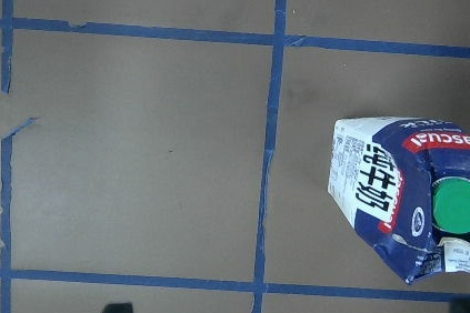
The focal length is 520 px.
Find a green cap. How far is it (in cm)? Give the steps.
Position in the image: (463, 211)
Endpoints: (463, 179), (463, 233)
Span in pixels = 233 − 179 = 54 px
Real span ≈ 3.1 cm
Depth = focal length × real span ÷ span in pixels = 520 × 3.1 ÷ 54 = 29.9 cm
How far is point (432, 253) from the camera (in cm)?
30.3
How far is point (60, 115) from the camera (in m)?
0.476
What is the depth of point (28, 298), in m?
0.500
